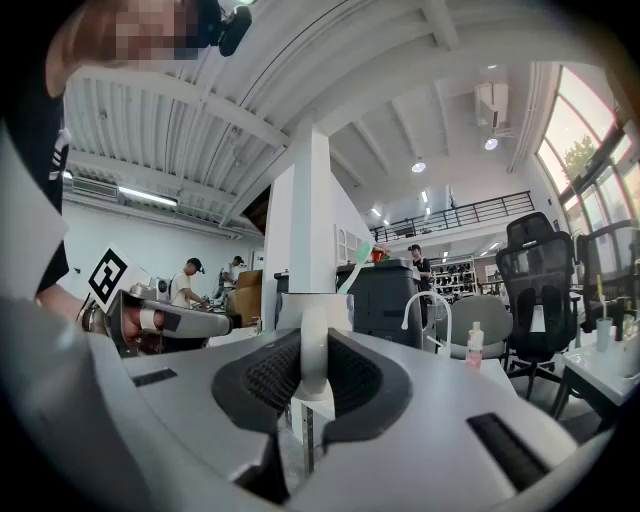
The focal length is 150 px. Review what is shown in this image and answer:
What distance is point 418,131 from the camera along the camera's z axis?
363.8cm

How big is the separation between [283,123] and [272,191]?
92.2 centimetres

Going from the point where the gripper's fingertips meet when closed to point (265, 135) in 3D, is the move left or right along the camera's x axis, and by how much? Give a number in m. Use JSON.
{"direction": "left", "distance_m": 0.618}

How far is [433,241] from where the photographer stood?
16.013ft

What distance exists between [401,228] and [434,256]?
1757 mm

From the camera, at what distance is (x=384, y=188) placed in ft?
19.764

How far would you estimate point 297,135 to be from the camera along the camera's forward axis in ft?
4.413

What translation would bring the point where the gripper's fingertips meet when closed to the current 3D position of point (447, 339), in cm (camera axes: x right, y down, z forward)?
(52.7, 29.5, 35.3)

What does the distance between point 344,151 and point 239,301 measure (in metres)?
5.840

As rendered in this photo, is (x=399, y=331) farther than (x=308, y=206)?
No

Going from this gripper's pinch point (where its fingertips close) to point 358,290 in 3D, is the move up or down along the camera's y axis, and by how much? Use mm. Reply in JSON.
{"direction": "down", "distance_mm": 192}

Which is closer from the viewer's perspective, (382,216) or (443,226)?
(443,226)

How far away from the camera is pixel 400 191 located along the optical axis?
221.45 inches

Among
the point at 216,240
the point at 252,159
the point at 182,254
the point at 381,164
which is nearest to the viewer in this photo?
the point at 252,159

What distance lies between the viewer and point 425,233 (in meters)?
5.119

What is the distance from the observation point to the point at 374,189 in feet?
20.680

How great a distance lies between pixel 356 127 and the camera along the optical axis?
397.3cm

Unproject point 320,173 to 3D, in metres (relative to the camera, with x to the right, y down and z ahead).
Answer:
(0.003, -0.654, 1.134)

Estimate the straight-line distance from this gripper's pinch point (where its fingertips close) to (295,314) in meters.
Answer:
0.015

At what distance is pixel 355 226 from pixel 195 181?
3.391 m

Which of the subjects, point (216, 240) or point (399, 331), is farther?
point (216, 240)

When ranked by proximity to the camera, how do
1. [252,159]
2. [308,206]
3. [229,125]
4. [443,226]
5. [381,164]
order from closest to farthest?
1. [308,206]
2. [229,125]
3. [252,159]
4. [443,226]
5. [381,164]

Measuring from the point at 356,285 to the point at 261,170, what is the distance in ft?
6.516

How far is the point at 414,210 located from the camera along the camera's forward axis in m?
5.601

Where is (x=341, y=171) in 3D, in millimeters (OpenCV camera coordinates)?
(875, -3401, 5704)

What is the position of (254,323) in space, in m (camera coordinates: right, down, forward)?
(-0.821, 0.865, 1.709)

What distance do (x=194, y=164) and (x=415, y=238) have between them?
677.0 centimetres
